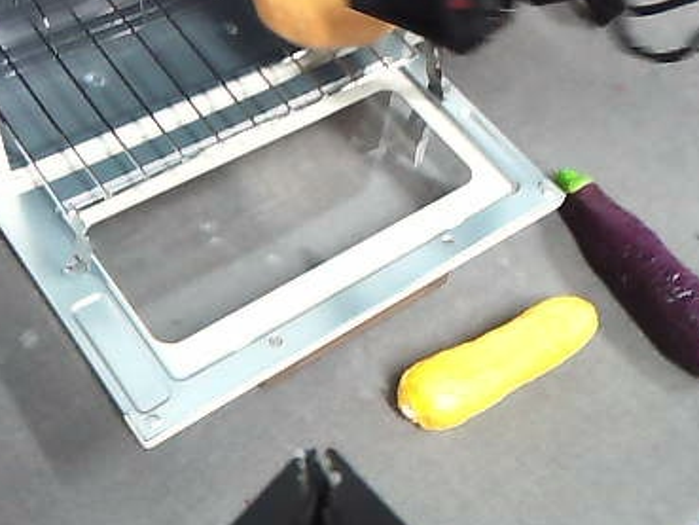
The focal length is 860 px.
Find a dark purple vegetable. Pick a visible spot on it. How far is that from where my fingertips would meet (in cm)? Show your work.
Where the fingertips would meet: pixel (324, 511), depth ≈ 12.3 cm
Dark purple vegetable: pixel (679, 311), depth ≈ 49.6 cm
Forward = object depth − fingertip depth = 49.6 − 12.3 = 37.3 cm
Right of the fingertips ≈ 20.7 cm
Down from the fingertips ≈ -2.6 cm
Total distance = √(forward² + right² + down²) = √(37.3² + 20.7² + (-2.6)²) = 42.7 cm
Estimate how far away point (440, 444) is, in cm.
47.0
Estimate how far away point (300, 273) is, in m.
0.514
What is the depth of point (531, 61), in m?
0.636
